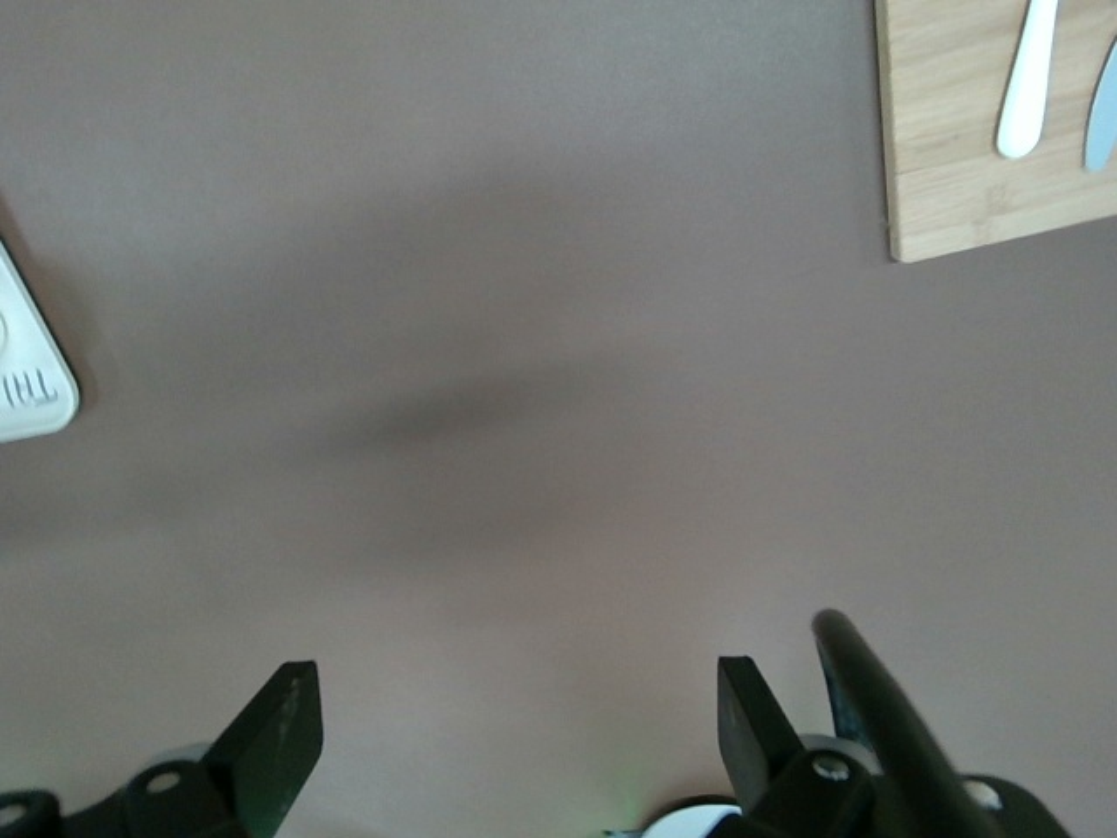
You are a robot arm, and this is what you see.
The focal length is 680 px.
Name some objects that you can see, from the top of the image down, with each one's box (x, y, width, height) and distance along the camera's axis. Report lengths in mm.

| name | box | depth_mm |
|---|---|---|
| wooden cutting board | [876, 0, 241, 262] | 372 |
| white utensil handle | [997, 0, 61, 159] | 379 |
| white plastic device | [0, 244, 79, 198] | 485 |

